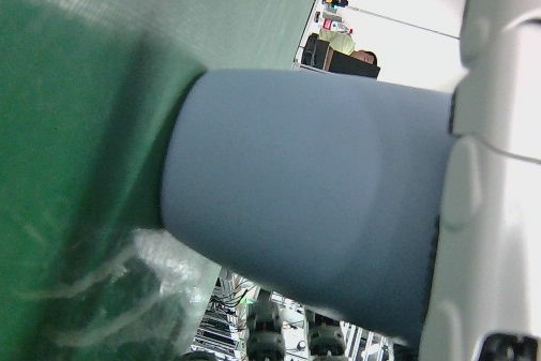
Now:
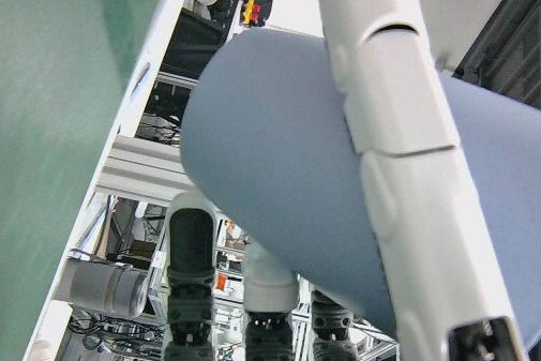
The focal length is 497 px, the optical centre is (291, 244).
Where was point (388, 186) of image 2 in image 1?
moved
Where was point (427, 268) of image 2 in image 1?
moved
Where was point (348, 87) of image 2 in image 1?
moved
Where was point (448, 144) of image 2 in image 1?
moved
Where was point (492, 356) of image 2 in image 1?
on the gripper
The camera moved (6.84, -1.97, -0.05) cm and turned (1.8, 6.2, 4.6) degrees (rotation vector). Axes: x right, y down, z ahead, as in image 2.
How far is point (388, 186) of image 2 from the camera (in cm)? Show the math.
Match in image 1: it moved, so can't triangulate
Depth: about 8.5 cm
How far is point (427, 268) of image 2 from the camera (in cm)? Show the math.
Match in image 1: it moved, so can't triangulate
Depth: about 8.0 cm
